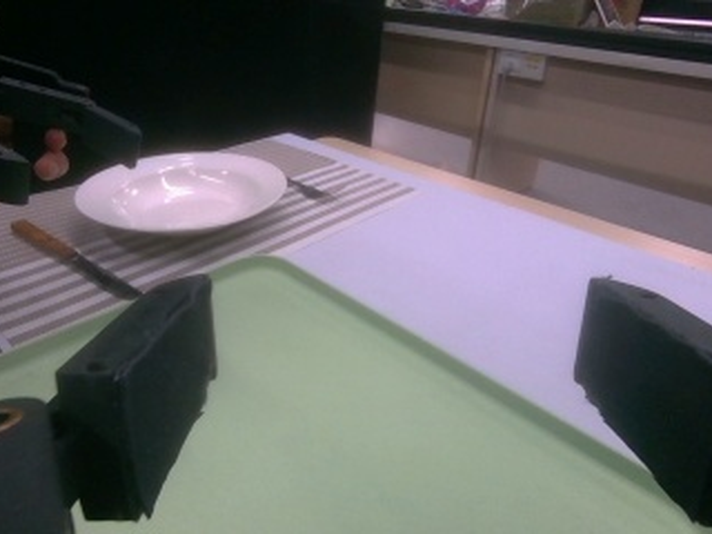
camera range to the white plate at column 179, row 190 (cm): 55.3
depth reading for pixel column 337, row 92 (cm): 115.7
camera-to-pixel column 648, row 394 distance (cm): 7.9
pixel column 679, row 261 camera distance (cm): 49.8
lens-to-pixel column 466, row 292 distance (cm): 43.2
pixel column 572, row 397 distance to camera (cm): 33.1
